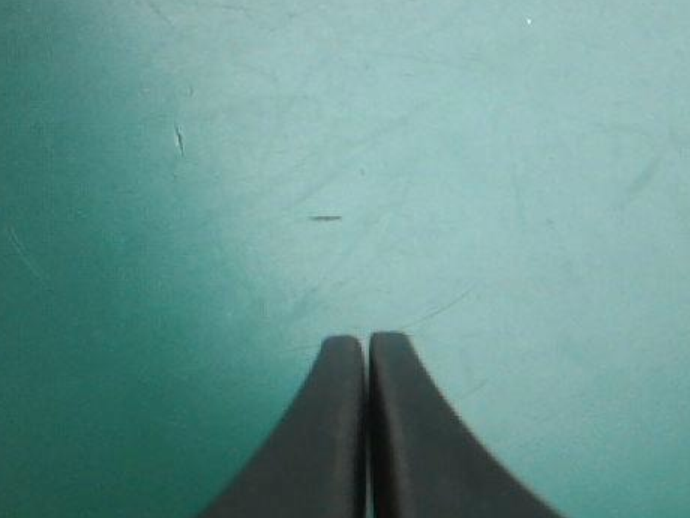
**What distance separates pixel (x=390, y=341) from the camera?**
0.113 metres

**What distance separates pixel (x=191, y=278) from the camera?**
0.210 metres

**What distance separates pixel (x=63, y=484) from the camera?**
0.201 metres

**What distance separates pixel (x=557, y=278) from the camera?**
0.214 metres

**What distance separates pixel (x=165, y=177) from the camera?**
0.214 metres

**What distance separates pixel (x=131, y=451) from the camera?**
0.202 metres

